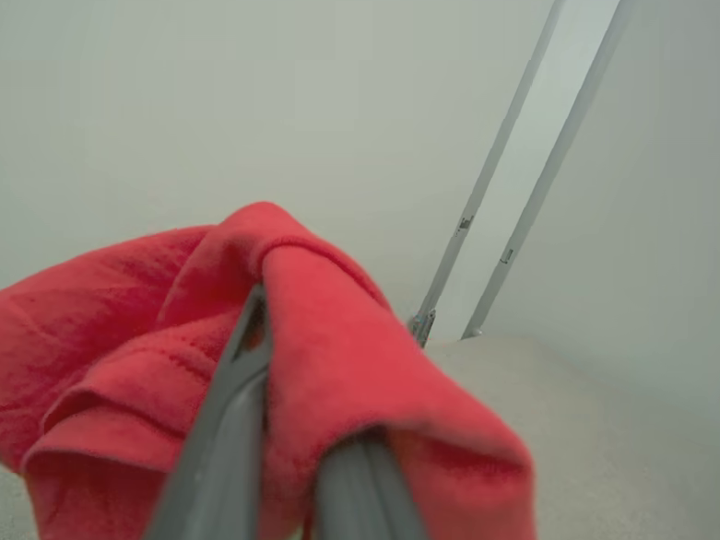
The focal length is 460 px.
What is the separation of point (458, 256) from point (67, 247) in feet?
2.74

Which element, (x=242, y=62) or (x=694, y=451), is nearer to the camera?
(x=242, y=62)

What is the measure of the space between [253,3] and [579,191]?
2.217ft

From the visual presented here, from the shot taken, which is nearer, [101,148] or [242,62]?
[101,148]

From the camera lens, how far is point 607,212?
86.5cm

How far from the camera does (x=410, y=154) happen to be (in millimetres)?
836

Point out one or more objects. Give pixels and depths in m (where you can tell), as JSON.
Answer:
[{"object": "bright red soft fabric garment", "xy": [120, 374]}, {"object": "large grey fabric-upholstered sofa", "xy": [628, 458], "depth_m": 0.609}]

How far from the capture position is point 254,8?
1.683 feet

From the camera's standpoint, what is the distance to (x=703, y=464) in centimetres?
66.5

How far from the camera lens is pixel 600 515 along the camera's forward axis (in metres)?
0.49

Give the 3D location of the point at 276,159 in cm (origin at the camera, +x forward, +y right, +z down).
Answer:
(63.7, -12.1, -15.9)

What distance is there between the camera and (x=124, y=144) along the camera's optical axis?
0.48m

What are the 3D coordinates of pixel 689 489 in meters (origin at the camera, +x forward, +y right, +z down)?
(0.592, 0.401, 0.269)

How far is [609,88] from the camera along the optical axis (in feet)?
2.78

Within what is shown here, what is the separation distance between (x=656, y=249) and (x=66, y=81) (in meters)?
0.90

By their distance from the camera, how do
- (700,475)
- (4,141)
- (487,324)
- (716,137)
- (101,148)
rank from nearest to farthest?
(4,141) → (101,148) → (700,475) → (716,137) → (487,324)

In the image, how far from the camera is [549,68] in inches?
35.85

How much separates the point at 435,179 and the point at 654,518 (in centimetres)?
63.1
